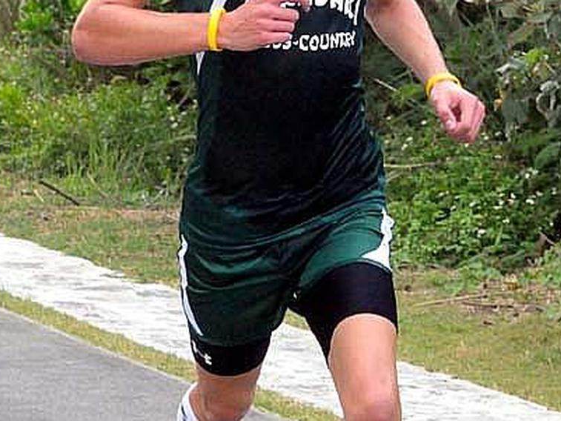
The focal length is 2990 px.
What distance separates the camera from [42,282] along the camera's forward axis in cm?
1713

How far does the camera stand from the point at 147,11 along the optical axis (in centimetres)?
755

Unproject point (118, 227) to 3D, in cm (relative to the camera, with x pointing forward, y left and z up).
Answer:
(2051, 111, -11)

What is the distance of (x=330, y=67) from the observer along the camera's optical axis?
7.86 meters

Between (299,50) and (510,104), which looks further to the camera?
(510,104)

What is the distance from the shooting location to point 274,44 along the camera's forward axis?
24.3 ft

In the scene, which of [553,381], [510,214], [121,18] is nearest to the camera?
[121,18]

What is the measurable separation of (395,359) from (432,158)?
13.1 m

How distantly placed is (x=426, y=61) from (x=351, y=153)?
34 cm

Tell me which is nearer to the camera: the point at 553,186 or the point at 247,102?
the point at 247,102

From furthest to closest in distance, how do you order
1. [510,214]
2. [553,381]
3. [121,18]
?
[510,214]
[553,381]
[121,18]

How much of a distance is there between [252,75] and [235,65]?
55 mm

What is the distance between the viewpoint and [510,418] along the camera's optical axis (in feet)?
38.8

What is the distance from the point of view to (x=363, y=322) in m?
7.54

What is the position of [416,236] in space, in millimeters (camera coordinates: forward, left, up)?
(18732, -856, -160)

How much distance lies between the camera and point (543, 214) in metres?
18.4

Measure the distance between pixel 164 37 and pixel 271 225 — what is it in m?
0.88

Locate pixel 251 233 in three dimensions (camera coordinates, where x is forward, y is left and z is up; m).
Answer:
(8.03, 0.08, -0.06)

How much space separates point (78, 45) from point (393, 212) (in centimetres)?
1210

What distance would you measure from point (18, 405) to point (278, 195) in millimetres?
4533

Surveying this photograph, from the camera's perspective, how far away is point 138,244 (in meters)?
19.4

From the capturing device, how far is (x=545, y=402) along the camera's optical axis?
12412 millimetres

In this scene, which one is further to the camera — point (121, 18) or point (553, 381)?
point (553, 381)
